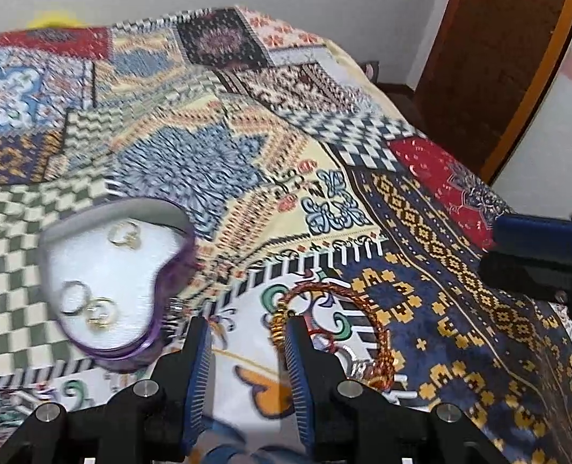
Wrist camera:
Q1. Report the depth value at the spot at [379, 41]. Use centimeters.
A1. About 164.9 centimeters.

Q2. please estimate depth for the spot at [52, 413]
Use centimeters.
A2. Somewhere near 5.6 centimeters.

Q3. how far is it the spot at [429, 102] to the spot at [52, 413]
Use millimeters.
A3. They're about 2262 millimeters apart.

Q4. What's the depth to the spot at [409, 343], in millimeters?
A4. It's roughly 158 millimeters from the lens.

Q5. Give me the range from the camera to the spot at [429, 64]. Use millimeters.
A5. Roughly 1795 millimeters.

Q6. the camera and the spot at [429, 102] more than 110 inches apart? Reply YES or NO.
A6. NO

